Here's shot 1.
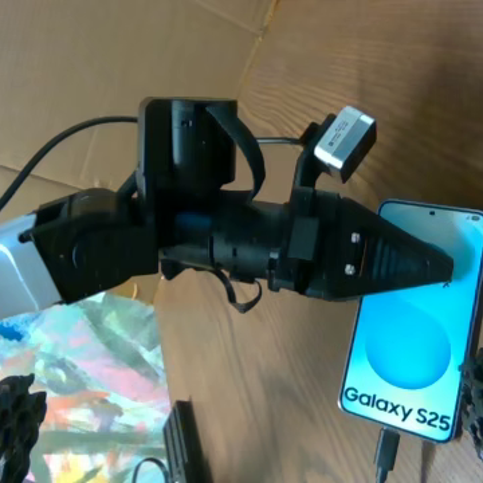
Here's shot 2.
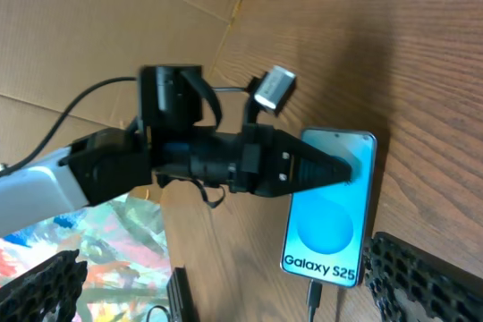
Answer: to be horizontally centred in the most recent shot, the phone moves left.
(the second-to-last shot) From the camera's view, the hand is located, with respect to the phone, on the left.
